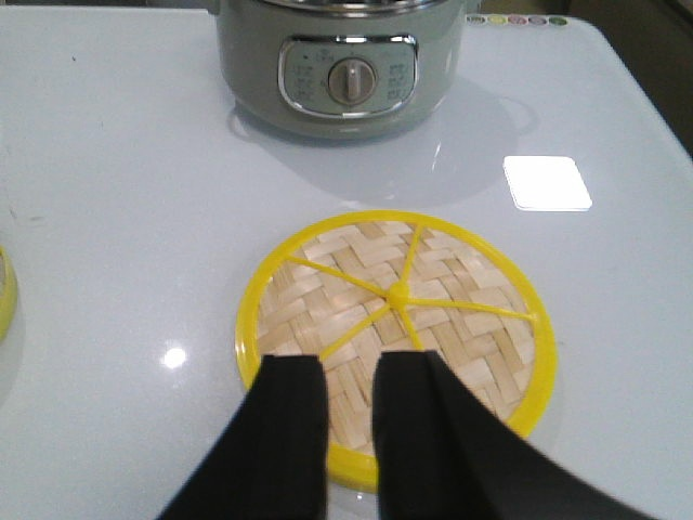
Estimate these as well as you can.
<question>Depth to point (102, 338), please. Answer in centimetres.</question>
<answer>37.7 centimeters</answer>
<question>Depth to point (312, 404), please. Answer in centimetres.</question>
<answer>9.8 centimeters</answer>
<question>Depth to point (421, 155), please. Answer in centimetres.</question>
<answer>52.7 centimeters</answer>
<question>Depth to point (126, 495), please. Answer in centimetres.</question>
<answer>30.9 centimeters</answer>
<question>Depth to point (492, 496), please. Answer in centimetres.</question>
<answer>7.0 centimeters</answer>
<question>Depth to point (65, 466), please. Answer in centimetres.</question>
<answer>31.8 centimeters</answer>
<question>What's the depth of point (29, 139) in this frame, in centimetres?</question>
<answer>51.6 centimeters</answer>
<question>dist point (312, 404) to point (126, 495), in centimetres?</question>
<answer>26.8 centimeters</answer>
